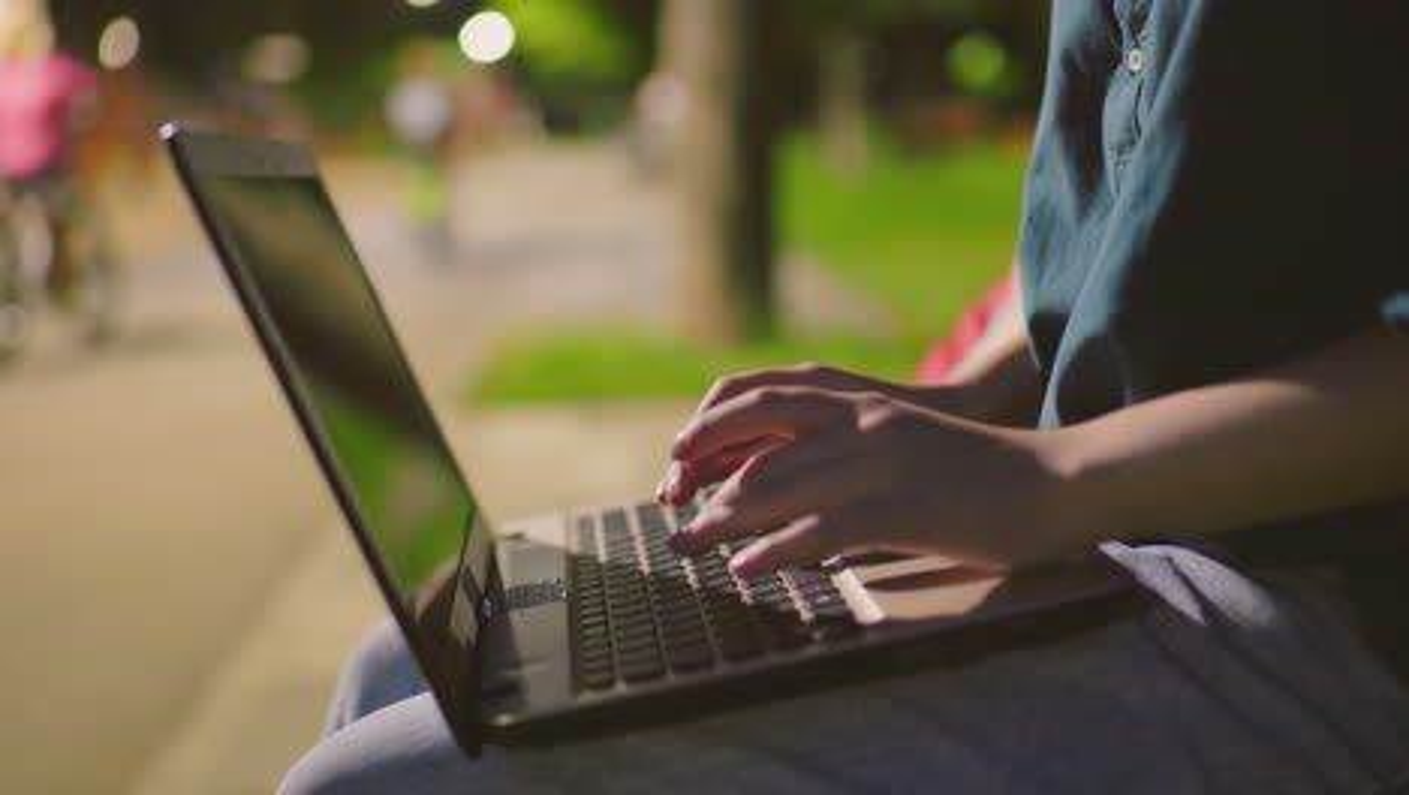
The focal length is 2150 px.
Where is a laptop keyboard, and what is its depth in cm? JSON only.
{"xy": [681, 603], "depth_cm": 76.0}
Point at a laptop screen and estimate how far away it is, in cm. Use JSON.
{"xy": [356, 399], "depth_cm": 78.7}
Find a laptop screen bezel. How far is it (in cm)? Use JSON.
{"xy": [284, 365], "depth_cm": 67.3}
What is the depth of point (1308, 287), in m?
0.692
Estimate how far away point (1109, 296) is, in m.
0.721
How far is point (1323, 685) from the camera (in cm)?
70.1
